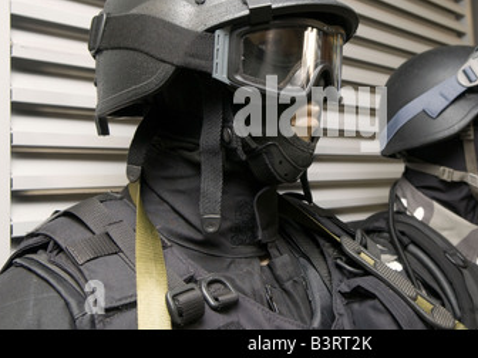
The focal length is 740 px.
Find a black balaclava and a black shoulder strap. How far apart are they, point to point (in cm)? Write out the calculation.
Black balaclava: pixel (185, 179), depth ≈ 78.0 cm
Black shoulder strap: pixel (369, 260), depth ≈ 84.3 cm
Gap across the image ≈ 22.2 cm
Depth gap = 84.3 − 78.0 = 6.3 cm
Distance = √(gap across the image² + depth gap²) = √(22.2² + 6.3²) = 23.1 cm
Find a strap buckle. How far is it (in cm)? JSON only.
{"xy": [185, 304], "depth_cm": 66.4}
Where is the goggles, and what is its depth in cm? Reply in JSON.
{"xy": [477, 76], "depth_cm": 110.5}
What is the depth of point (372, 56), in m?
1.318
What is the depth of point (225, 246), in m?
0.782
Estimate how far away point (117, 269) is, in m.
0.687
